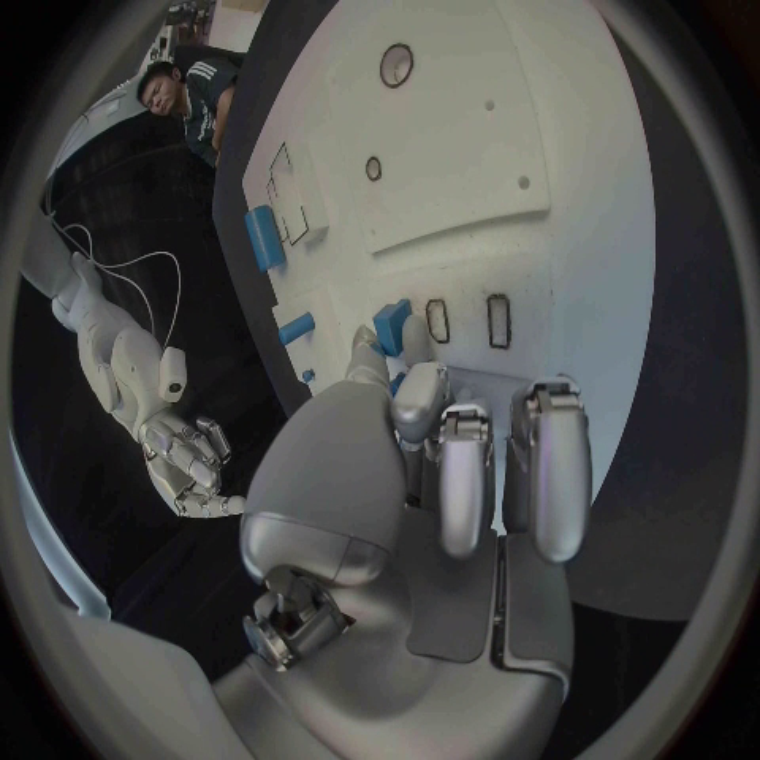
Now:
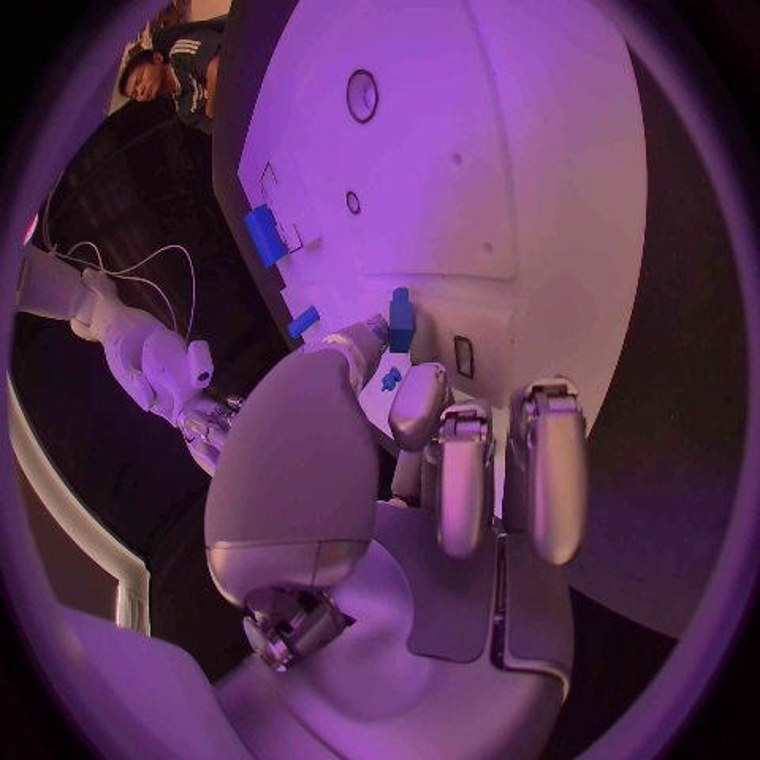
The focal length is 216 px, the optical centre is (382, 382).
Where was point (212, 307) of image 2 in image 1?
[196, 339]
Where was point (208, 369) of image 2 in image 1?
[180, 381]
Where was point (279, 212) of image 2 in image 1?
[284, 205]
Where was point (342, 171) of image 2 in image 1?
[365, 140]
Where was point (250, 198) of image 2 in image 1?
[251, 203]
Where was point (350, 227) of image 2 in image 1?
[367, 197]
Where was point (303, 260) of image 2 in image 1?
[301, 262]
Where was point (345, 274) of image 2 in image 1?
[351, 265]
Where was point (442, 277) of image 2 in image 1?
[470, 235]
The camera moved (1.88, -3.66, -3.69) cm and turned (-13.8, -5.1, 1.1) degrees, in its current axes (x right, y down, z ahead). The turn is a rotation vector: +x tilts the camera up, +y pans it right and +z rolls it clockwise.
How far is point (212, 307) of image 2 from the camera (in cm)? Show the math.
Match in image 1: (196, 339)
Lens distortion: too large to triangulate
Depth by eye ≈ 69.5 cm
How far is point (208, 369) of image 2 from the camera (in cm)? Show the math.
Match in image 1: (180, 381)
Lens distortion: too large to triangulate
Depth by eye ≈ 25.6 cm
